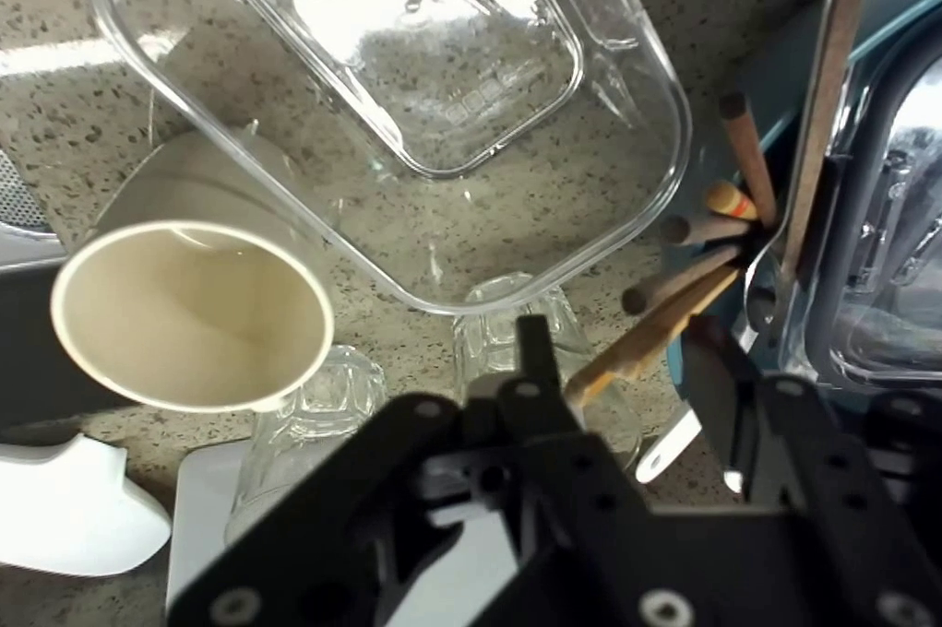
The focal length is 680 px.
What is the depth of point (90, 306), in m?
0.234
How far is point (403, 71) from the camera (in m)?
0.291
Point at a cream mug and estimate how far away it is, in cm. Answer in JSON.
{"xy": [192, 316], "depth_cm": 28.9}
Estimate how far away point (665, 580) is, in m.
0.073
